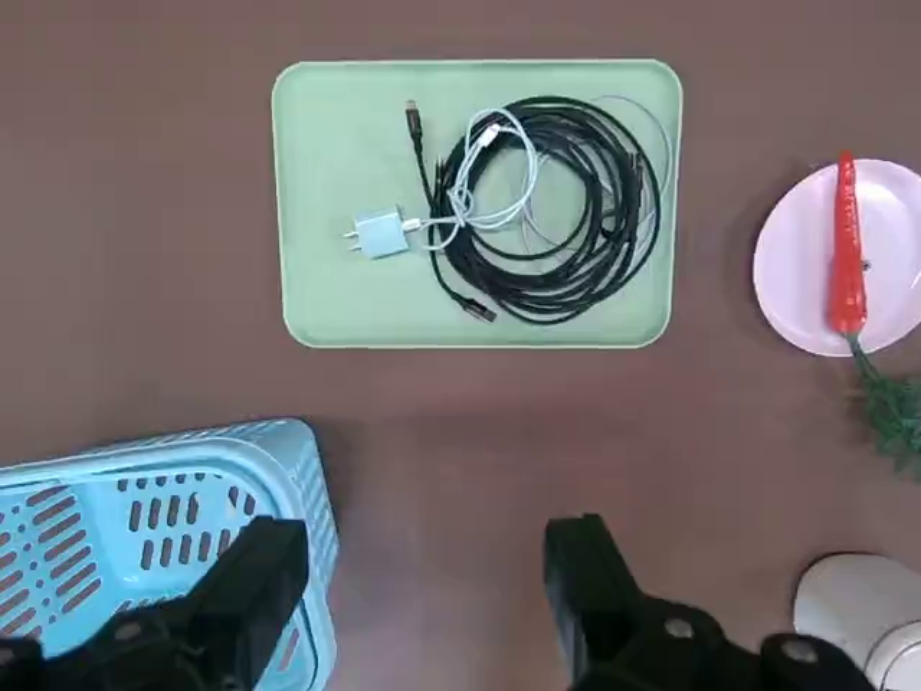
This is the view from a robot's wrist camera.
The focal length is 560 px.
> I need the width of the green tray. I need it in inches. Tell me briefly.
11 inches, roughly.
> how far is it the green tray at x=331, y=200 to the charger at x=380, y=232
I need it in inches. Tell me briefly.
The distance is about 2 inches.
> What is the real-world size of the green tray at its longest? I need it in inches. Tell me briefly.
About 15 inches.
